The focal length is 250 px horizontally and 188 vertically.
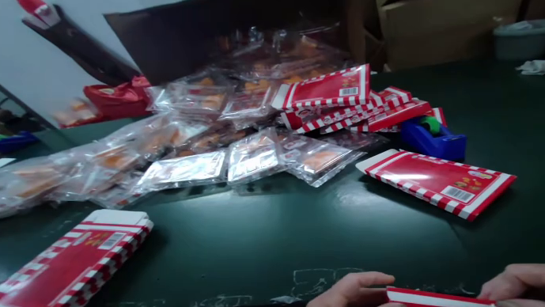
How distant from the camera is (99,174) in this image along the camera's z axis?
71.0 cm

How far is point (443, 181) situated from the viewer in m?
0.366

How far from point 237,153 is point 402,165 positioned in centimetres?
37.6

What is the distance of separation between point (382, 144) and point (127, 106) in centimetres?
221.4

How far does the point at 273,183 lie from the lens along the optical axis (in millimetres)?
566

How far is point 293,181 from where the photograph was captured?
0.545 meters

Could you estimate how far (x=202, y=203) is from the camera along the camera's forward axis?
1.791ft

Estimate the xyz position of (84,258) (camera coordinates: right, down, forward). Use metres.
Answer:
(-0.300, 0.228, 0.420)

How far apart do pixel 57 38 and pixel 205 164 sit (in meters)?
1.933

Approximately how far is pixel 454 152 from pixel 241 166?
0.439 m

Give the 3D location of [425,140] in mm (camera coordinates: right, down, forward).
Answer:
(307, -38, 477)

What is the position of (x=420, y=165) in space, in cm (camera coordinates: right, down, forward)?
(26.9, 2.6, 42.1)

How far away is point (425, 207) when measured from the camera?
0.362 metres

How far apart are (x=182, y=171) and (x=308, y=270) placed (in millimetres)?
438

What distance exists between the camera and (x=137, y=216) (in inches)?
19.63

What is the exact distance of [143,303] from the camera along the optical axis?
34.2 centimetres

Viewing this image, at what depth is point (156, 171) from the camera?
2.158 feet
